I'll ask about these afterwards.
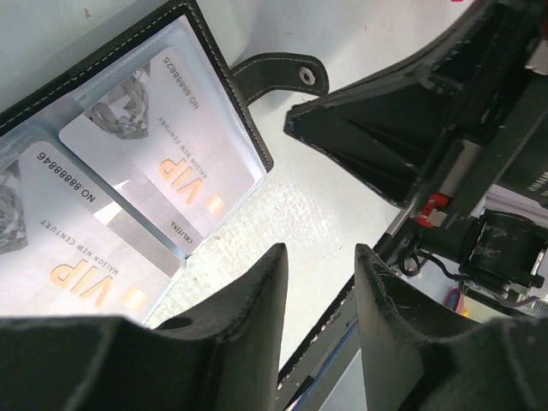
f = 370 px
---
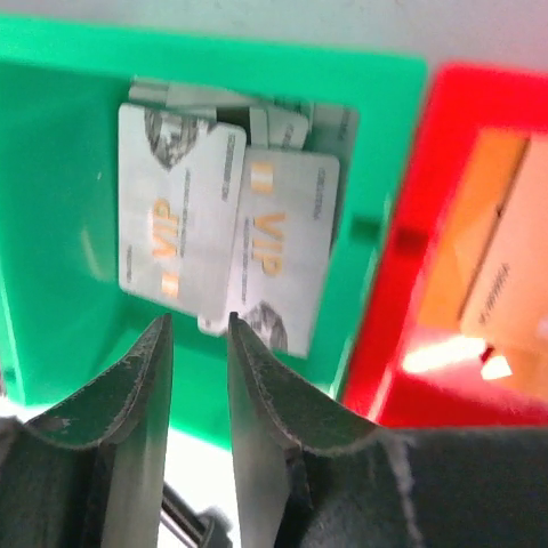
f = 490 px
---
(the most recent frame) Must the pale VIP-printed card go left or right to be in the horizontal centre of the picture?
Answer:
right
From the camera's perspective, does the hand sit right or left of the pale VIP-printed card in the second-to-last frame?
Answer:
right
